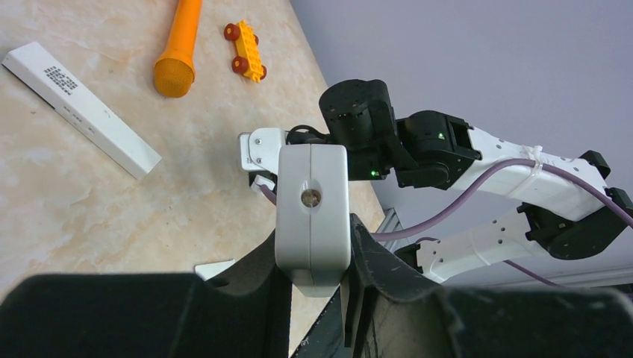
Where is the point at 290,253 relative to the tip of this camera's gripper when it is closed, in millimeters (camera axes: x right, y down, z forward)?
(-8, 1, -63)

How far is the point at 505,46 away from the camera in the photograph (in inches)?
27.64

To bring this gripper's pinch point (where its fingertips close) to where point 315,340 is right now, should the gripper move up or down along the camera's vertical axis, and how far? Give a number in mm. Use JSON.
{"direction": "down", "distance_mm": 236}

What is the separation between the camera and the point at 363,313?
0.084 m

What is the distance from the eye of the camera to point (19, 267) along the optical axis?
25.8cm

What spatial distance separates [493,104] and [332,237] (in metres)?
0.793

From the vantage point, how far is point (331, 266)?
0.087 metres

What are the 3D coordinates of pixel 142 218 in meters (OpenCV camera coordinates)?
(-0.196, 0.043, 0.350)

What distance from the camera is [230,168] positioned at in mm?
479

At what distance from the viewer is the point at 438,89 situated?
78.9 cm

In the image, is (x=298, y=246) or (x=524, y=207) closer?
(x=298, y=246)

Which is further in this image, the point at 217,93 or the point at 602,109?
the point at 602,109

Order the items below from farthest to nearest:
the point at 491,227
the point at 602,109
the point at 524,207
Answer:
the point at 602,109 > the point at 491,227 > the point at 524,207

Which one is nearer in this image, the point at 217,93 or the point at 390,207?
the point at 217,93

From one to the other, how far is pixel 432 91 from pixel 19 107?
76.2 centimetres

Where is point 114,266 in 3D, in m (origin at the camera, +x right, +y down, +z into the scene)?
(-0.204, 0.086, 0.314)

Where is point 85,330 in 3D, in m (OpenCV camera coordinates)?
(-0.022, 0.014, 0.029)

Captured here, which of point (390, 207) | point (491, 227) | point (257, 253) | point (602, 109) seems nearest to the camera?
point (257, 253)

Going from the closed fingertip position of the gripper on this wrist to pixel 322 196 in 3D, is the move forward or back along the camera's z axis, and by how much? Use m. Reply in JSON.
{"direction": "back", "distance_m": 0.059}

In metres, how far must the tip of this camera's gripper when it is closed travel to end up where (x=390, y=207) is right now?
0.827

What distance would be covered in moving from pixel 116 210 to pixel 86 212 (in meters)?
0.027

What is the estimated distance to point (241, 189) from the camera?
1.587 ft

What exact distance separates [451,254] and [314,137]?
1.039ft

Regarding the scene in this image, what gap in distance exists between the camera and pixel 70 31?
348 mm

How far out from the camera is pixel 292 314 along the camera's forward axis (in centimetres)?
49.0

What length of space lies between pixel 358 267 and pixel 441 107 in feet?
2.595

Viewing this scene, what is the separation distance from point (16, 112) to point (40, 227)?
10.8 cm
